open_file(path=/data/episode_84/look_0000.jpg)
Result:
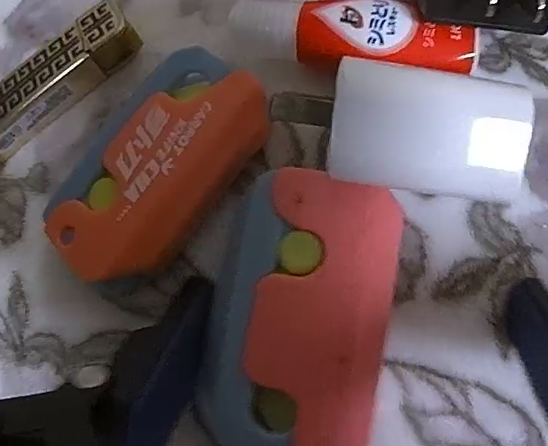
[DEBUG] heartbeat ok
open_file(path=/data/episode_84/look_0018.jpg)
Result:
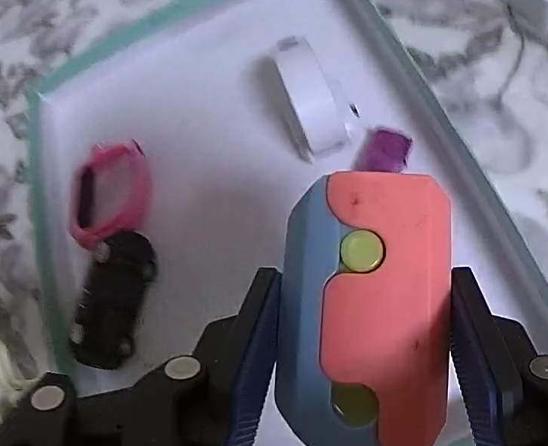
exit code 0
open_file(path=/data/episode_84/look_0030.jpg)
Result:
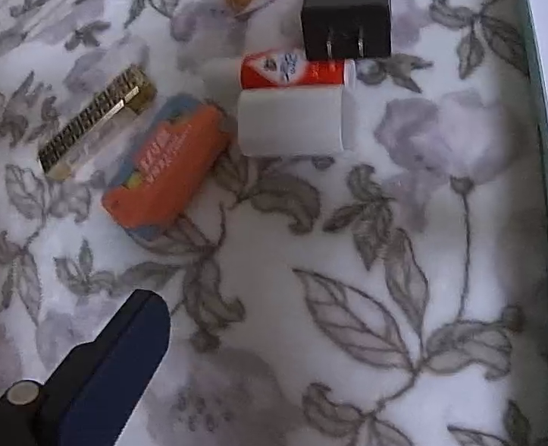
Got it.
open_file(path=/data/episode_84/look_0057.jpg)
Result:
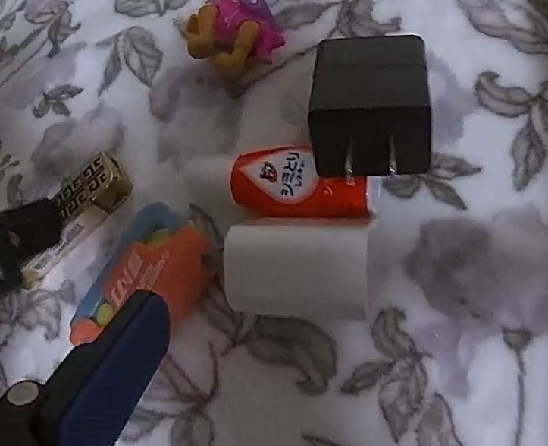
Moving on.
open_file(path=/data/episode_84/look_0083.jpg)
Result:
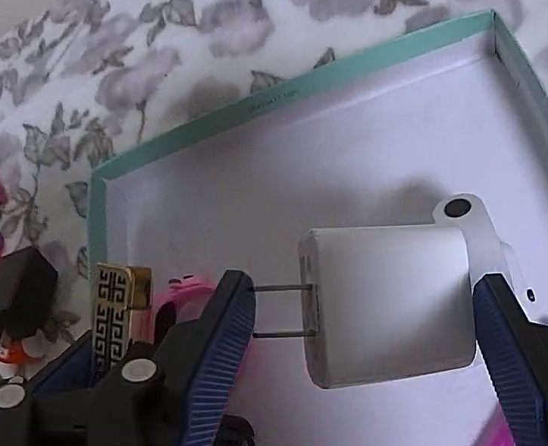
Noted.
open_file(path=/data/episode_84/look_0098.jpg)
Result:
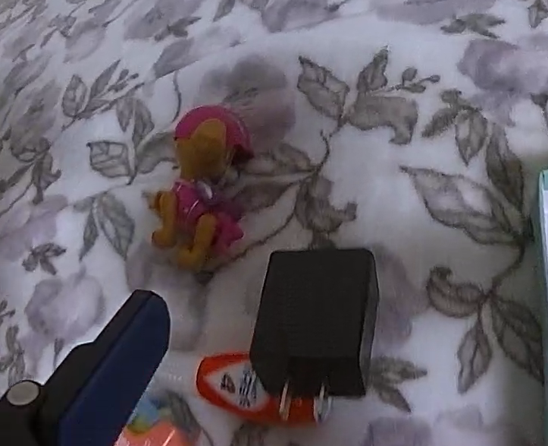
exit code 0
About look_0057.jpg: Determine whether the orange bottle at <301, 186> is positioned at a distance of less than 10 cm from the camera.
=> No
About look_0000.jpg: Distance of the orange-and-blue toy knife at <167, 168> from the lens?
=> 11.4 cm
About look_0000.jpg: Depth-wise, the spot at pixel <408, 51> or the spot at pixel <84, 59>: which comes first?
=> The spot at pixel <408, 51>
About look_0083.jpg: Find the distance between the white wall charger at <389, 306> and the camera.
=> 10.8 cm
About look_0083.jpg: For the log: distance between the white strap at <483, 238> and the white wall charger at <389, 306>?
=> 5.2 cm
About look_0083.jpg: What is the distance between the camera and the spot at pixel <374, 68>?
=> 20.7 cm
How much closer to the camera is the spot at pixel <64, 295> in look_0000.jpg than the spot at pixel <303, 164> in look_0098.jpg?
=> 9.6 cm
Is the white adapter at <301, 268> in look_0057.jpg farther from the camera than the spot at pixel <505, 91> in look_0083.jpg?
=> No
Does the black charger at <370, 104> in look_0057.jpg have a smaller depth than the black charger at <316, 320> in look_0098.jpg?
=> Yes
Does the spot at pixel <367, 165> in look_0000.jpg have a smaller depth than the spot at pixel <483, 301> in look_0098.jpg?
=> Yes
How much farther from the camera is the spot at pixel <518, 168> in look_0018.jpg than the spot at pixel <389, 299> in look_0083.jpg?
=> 10.0 cm
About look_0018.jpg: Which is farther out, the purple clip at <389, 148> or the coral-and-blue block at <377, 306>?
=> The purple clip
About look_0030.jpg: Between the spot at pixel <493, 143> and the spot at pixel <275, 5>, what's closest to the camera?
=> The spot at pixel <493, 143>
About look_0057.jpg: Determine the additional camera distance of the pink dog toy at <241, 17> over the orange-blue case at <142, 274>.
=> 2.6 cm
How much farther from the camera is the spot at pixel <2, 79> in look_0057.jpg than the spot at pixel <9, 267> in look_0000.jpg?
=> 14.7 cm
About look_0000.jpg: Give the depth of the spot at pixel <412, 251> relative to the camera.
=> 11.9 cm
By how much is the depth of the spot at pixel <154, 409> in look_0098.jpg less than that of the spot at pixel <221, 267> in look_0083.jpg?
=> 3.7 cm
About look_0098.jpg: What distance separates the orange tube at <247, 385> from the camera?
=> 17.5 cm
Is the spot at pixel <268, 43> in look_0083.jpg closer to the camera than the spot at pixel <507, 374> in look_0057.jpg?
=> No
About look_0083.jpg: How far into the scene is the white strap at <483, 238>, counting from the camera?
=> 13.9 cm
